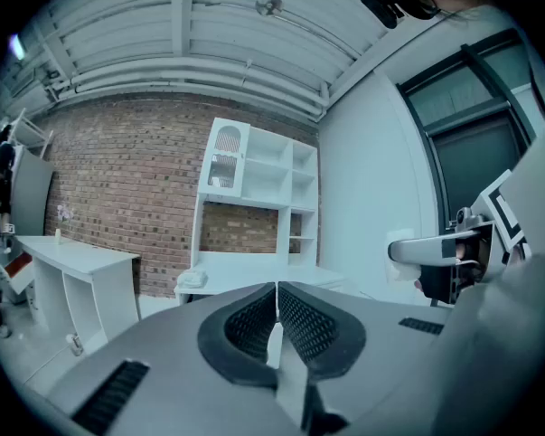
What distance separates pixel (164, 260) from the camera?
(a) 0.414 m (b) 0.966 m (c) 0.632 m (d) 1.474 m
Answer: b
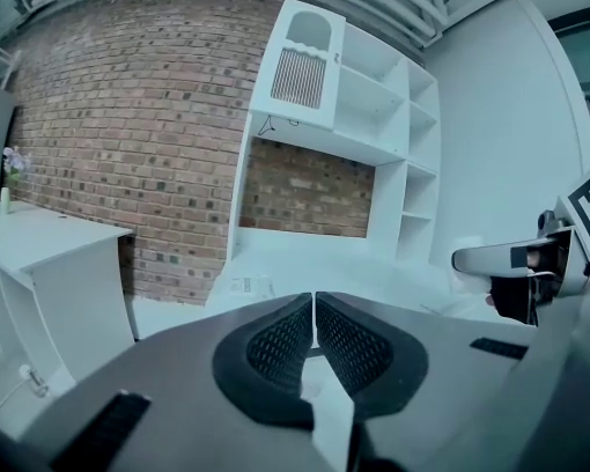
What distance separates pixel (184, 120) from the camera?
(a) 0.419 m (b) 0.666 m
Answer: b
